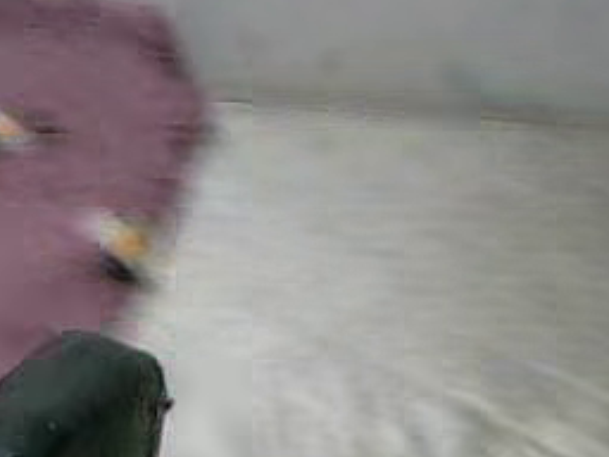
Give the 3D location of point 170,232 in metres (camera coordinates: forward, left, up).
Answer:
(1.023, 0.136, -0.005)

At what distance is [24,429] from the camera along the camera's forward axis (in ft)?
0.252

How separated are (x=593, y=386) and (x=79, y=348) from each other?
2.487 feet

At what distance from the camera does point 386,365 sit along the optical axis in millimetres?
815

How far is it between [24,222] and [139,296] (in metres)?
0.140

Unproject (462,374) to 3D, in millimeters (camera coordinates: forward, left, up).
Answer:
(807, -134, -124)

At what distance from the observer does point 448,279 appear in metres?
0.960

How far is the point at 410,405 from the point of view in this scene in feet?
2.497

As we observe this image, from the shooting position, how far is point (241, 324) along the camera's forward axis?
86.6 cm

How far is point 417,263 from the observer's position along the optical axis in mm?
990

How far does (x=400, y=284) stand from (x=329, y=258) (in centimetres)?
8.6

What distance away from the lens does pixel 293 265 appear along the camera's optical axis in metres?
0.971

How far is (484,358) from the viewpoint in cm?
83.3

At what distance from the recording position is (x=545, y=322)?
89.4 centimetres

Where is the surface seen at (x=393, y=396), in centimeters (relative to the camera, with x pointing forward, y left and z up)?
(77.4, -7.3, -13.6)

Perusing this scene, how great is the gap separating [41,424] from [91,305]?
0.790 metres
